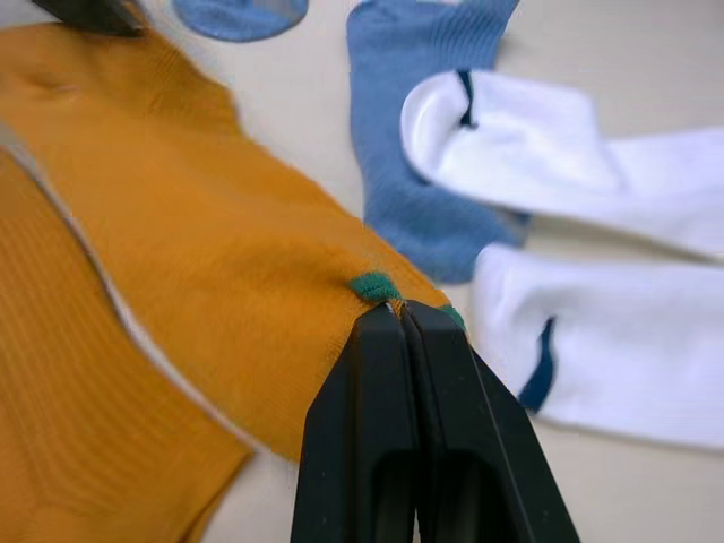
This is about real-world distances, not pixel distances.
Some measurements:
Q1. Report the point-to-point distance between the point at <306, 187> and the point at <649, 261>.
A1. 14.4 cm

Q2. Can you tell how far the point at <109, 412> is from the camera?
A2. 13.0 cm

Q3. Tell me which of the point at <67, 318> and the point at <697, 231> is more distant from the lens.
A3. the point at <697, 231>

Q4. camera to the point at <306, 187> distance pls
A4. 16.2 cm

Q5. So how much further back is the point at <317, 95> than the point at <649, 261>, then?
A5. 4.0 cm

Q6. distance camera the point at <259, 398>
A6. 12.0 cm

